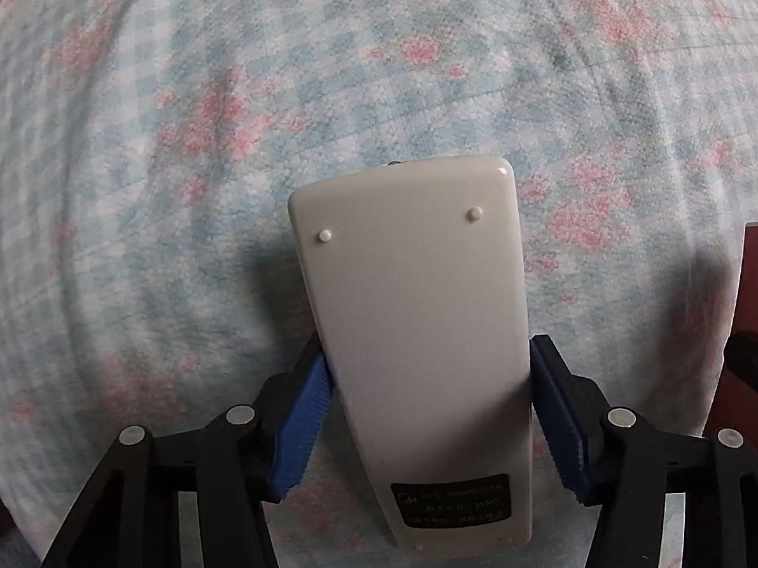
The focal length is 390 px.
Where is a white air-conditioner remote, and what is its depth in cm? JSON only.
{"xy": [409, 252], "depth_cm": 8.9}
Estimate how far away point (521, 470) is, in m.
0.11
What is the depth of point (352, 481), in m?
0.13
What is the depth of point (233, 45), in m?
0.13
